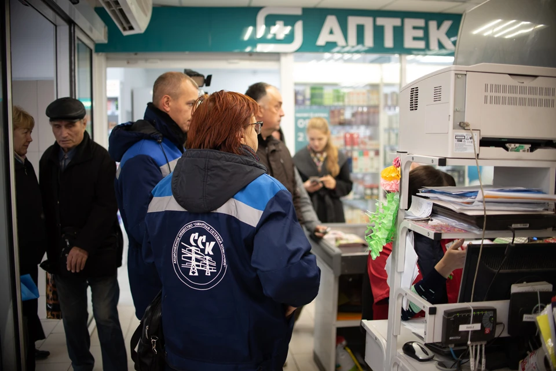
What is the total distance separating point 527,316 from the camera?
1.55 metres

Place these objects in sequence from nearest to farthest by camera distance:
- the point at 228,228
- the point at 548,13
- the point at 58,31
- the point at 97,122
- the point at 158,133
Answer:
the point at 228,228 → the point at 548,13 → the point at 158,133 → the point at 58,31 → the point at 97,122

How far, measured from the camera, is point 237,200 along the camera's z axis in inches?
56.7

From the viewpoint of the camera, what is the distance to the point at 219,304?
4.87 ft

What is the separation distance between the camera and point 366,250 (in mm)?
2889

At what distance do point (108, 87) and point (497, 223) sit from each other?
14.7 ft

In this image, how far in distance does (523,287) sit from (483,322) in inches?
7.7

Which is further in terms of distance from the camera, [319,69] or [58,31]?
[319,69]

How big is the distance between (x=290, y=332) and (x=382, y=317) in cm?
76

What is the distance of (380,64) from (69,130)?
394 centimetres

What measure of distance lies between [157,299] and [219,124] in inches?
29.1

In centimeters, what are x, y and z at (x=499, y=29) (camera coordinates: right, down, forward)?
(98, -69, 192)

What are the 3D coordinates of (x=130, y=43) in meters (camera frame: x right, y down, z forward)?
(-1.58, -1.53, 4.68)

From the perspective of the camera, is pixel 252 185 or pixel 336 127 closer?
pixel 252 185

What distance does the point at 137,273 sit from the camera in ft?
7.36

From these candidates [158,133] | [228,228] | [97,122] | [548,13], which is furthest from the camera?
[97,122]

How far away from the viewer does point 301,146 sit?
534 centimetres

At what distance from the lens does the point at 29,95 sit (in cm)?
255

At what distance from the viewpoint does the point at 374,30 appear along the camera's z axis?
16.5ft

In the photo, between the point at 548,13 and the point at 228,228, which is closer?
the point at 228,228

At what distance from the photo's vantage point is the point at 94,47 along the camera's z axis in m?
4.60

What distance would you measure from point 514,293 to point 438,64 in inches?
185

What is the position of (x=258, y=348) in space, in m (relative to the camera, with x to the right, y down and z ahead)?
(-0.07, 0.57, 1.53)
